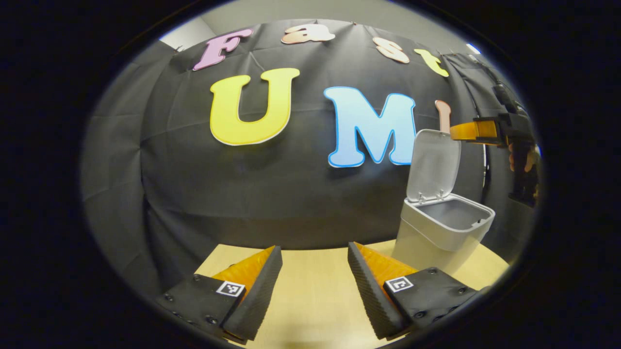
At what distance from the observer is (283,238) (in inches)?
21.08

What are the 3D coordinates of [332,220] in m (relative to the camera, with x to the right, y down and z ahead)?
(0.078, 0.162, 0.522)

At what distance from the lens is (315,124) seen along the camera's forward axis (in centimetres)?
45.5

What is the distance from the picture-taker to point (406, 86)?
41.1 cm

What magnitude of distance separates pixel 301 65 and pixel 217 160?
48.2 cm

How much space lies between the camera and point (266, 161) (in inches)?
18.66

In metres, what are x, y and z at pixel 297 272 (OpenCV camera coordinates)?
(-0.042, 0.350, 0.427)

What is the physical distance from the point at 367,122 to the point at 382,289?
1.639 ft

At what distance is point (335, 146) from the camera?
468 millimetres

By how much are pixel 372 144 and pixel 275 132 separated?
310 millimetres

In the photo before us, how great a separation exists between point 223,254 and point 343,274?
0.47 metres

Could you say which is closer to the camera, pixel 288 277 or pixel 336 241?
pixel 288 277

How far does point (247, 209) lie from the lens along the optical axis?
50.6cm

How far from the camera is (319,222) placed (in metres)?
0.52

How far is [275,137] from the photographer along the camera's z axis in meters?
0.46

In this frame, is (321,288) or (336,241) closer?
(321,288)

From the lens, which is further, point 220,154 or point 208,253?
point 208,253

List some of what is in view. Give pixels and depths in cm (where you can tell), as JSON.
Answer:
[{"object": "light wooden table", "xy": [310, 291], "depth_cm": 34.0}, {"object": "grey desktop bin", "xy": [444, 230]}]
